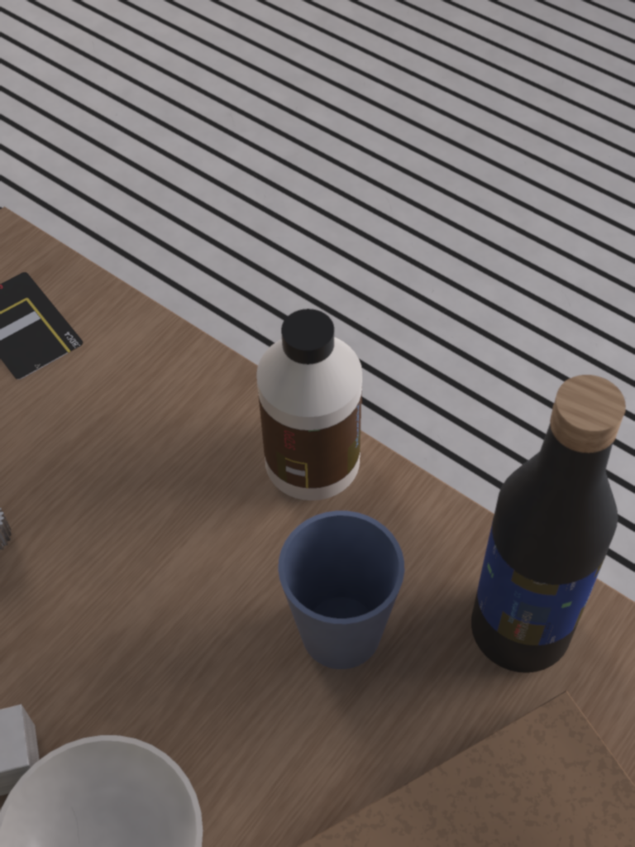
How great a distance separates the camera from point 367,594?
68.5 centimetres

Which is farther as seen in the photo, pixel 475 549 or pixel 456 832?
pixel 475 549

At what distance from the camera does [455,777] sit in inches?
24.13

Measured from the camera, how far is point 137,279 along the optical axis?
182.3cm

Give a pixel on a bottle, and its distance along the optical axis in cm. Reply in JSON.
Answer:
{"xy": [551, 533], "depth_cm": 55.1}

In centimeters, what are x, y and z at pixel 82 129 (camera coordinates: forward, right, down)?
(202.0, -41.2, -51.4)

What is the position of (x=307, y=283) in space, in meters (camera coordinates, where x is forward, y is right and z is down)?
(1.813, -0.015, -0.220)

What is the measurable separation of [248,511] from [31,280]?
25.8 cm

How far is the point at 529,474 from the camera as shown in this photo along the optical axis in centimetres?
55.1

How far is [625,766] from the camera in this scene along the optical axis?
643 mm

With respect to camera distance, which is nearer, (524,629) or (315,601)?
(524,629)

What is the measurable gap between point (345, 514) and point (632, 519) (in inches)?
40.12

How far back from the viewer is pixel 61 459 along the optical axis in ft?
2.50

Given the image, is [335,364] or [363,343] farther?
[363,343]

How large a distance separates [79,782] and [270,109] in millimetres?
1599

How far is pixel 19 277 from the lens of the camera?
2.797ft

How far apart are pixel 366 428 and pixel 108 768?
3.467 ft

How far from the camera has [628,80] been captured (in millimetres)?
2071
